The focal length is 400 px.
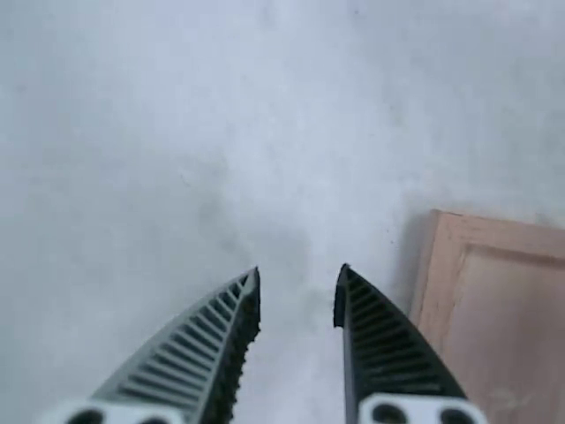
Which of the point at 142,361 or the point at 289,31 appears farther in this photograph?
the point at 289,31

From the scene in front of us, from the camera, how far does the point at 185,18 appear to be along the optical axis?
13.4cm

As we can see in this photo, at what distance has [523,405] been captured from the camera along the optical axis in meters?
0.139

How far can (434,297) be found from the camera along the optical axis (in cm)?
13.1

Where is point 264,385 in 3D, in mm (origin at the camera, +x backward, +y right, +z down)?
(-144, -6, 62)

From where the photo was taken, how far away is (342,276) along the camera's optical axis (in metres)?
0.121

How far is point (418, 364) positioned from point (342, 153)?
0.072 metres

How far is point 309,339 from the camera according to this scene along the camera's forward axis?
142 millimetres

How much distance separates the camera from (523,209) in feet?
0.444

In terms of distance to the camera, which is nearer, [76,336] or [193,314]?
[193,314]

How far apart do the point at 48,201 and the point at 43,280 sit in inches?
1.12

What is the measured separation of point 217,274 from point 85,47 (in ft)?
0.294

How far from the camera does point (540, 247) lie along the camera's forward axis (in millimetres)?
132

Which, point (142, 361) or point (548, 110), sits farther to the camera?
point (548, 110)

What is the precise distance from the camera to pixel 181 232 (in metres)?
0.140

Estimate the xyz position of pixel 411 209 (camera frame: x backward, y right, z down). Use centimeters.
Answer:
(-13.7, 4.4, -0.1)

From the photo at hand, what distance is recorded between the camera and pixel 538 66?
13.1 cm

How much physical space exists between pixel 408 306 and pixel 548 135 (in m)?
0.074

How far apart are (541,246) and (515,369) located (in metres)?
0.044

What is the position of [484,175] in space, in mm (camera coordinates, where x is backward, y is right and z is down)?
(-135, 68, -13)

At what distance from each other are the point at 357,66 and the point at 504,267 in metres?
0.084
